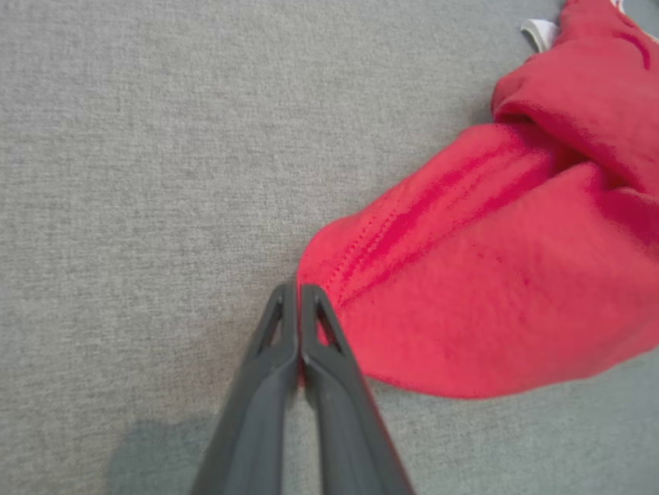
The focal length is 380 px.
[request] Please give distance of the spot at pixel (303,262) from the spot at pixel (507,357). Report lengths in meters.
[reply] Straight line: 0.075m.
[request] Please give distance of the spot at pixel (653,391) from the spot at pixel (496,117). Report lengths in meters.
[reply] Straight line: 0.160m.
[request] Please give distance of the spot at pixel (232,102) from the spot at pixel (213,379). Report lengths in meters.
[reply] Straight line: 0.107m.
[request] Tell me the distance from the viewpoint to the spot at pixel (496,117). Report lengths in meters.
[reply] Close to 0.185m.
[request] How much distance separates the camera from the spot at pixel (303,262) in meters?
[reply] It's about 0.129m away.
